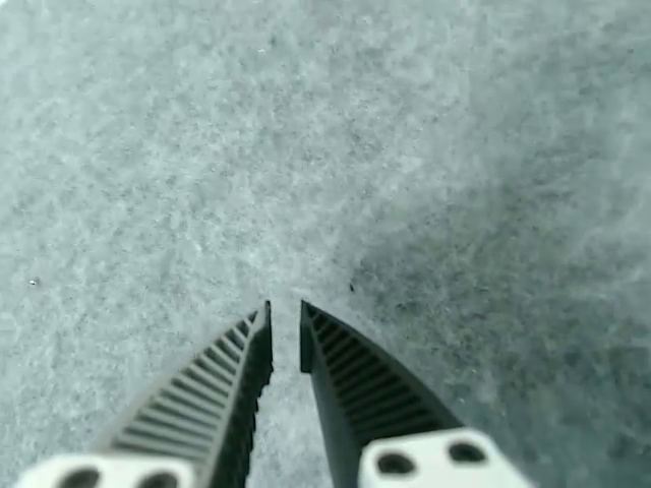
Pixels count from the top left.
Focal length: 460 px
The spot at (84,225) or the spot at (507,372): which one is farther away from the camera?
spot at (84,225)
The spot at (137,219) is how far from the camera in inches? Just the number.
7.8
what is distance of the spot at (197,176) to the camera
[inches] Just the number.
7.5
